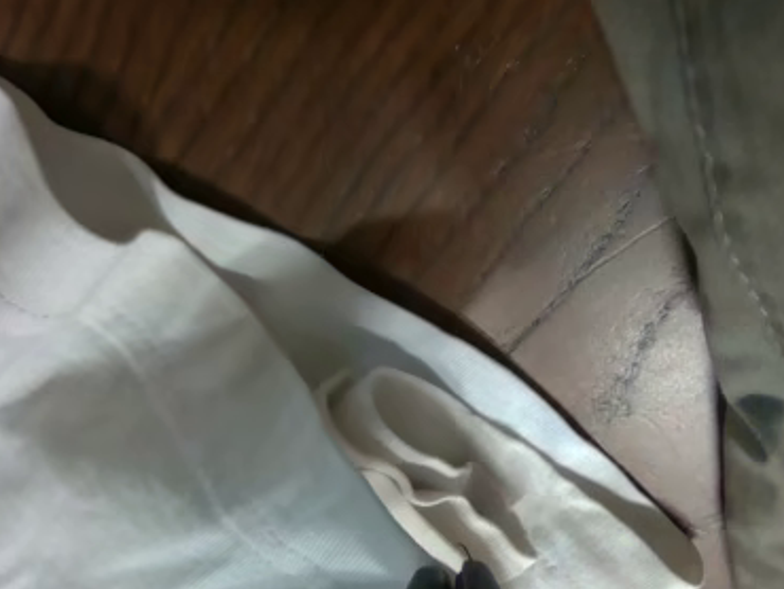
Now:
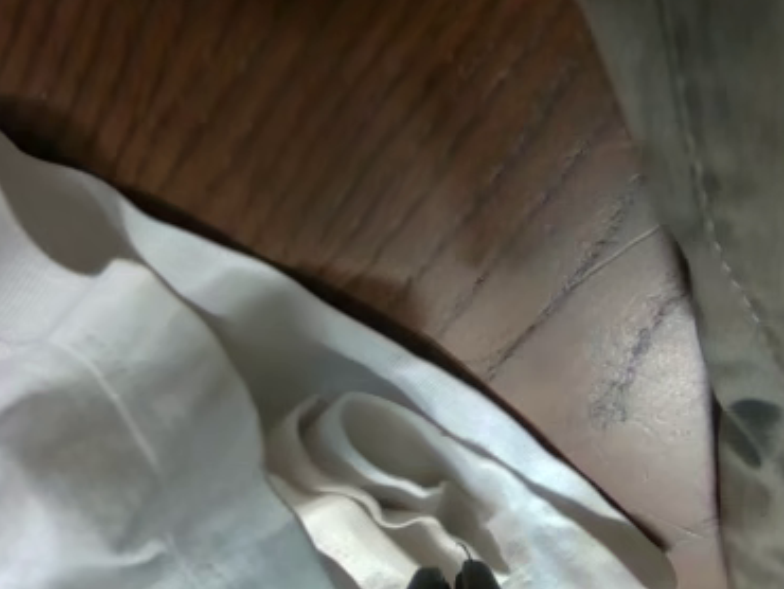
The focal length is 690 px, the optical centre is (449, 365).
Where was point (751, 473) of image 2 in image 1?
[756, 469]
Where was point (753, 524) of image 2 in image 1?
[758, 520]
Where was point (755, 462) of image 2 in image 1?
[761, 458]
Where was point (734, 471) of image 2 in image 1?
[739, 467]
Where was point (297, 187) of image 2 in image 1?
[302, 179]
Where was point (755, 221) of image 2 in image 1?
[765, 213]
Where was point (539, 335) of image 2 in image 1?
[544, 329]
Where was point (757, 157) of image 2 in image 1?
[768, 148]
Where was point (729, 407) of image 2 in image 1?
[736, 402]
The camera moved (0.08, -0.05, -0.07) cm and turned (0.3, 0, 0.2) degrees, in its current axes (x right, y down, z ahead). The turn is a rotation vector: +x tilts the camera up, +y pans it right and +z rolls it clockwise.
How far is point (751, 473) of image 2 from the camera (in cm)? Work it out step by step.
Same point in image 1: (756, 469)
Lens distortion: small
Without the rotation = (756, 469) rotated by (-0.3, 0, -0.2) degrees = (757, 472)
Disparity in x = 757 - 751 = 6 px, too small to triangulate
Depth ≈ 11.8 cm
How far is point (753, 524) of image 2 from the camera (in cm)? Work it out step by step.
Same point in image 1: (758, 520)
Lens distortion: small
Without the rotation = (758, 520) rotated by (-0.3, 0, -0.2) degrees = (759, 523)
Disparity in x = 759 - 753 = 6 px, too small to triangulate
Depth ≈ 12.9 cm
